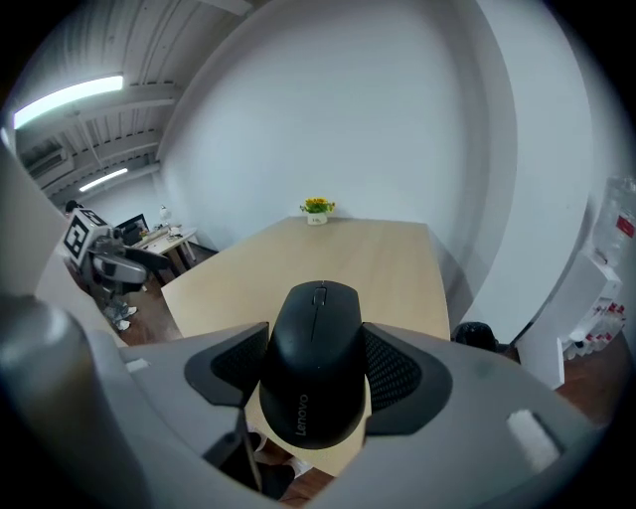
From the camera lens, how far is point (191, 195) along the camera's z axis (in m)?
1.962

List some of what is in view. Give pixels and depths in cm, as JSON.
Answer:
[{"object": "black computer mouse", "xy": [316, 361], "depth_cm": 8.1}]

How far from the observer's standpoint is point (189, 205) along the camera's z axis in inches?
84.55

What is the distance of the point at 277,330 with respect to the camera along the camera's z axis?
0.331ft

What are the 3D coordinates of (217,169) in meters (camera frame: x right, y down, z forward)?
(-1.168, -0.964, 1.402)

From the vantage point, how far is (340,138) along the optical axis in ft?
2.583

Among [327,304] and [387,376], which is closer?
[387,376]

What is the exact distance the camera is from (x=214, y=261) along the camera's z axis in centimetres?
67.1

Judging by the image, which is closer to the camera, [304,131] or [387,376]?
[387,376]

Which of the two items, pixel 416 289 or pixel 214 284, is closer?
pixel 416 289

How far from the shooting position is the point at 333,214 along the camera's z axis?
1.053 m

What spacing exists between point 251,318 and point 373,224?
2.579ft

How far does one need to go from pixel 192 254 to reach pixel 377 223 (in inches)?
124.49

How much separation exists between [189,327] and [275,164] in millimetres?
1178

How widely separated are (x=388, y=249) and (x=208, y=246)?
2.963 metres

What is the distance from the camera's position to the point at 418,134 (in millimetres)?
591

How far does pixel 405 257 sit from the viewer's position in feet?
1.662

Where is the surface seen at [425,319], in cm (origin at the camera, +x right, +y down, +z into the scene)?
(24.3, 15.1, 28.2)
